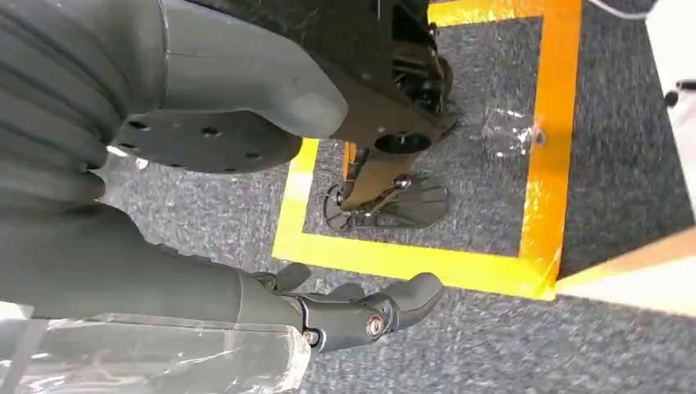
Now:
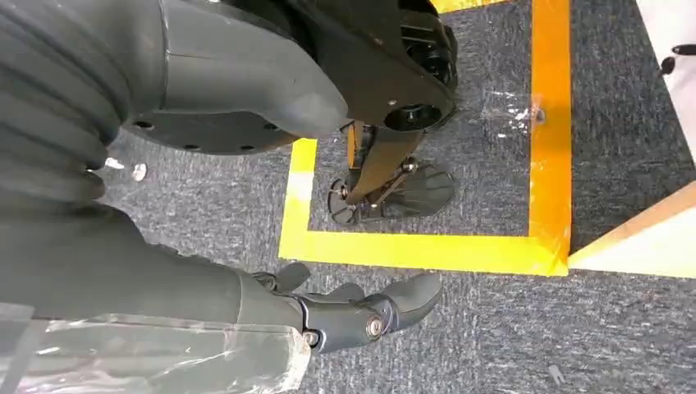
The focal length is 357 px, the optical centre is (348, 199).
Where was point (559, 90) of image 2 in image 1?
[562, 113]
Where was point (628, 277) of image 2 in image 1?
[613, 306]
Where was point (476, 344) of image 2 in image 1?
[458, 360]
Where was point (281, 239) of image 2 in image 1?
[276, 239]
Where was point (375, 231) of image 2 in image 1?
[368, 239]
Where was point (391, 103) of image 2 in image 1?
[380, 129]
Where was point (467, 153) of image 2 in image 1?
[465, 169]
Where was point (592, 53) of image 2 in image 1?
[598, 78]
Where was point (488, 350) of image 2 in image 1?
[469, 366]
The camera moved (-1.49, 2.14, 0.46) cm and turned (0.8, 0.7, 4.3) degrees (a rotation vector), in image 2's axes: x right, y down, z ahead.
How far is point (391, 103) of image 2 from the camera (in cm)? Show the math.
In image 1: (380, 129)
Lens distortion: small
With the camera's turn undone = (380, 129) rotated by (-0.8, -0.7, -4.3) degrees = (370, 132)
Disparity in y = 132 − 103 = 29 px
Pixels from centre = 132 − 199 = -67 px
Depth = (focal length × move down − pixels from centre × move ahead) / disparity = (357 × 2.14 − (-67) × 0.46) / 29 = (763.98 − (-30.82)) / 29 = 794.8 / 29 = 27.4 cm
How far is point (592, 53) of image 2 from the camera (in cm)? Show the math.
In image 1: (598, 78)
Lens distortion: small
With the camera's turn undone = (598, 78) rotated by (-0.8, -0.7, -4.3) degrees = (581, 67)
Disparity in y = 67 − 53 = 14 px
Pixels from centre = 67 − 199 = -132 px
Depth = (focal length × move down − pixels from centre × move ahead) / disparity = (357 × 2.14 − (-132) × 0.46) / 14 = (763.98 − (-60.72)) / 14 = 824.7 / 14 = 58.9 cm
